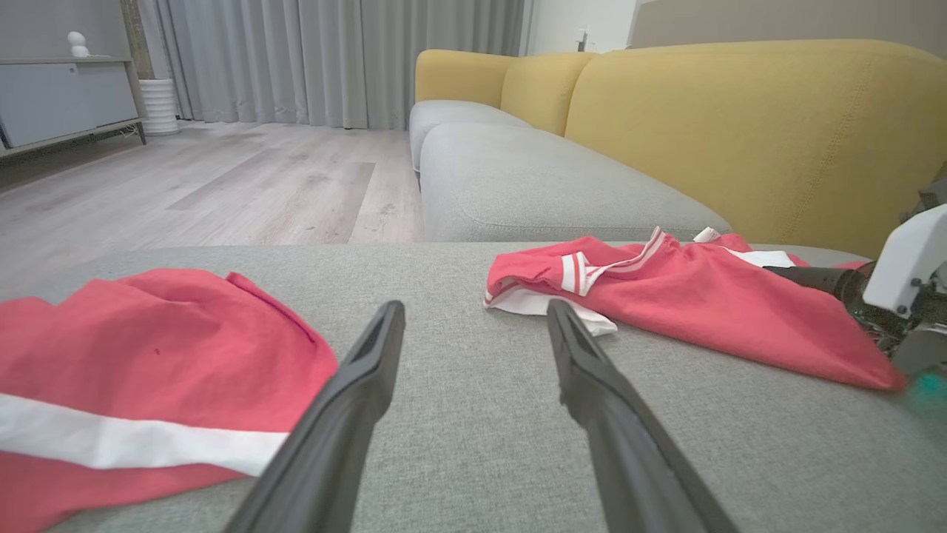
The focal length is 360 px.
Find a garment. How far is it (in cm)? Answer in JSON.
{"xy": [692, 291], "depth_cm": 28.2}
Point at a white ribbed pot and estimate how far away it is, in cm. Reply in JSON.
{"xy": [159, 124], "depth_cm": 237.4}
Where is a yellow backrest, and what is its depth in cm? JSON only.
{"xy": [787, 128], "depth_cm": 63.0}
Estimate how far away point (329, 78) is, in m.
3.053
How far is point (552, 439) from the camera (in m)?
0.184
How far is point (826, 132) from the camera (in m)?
0.578
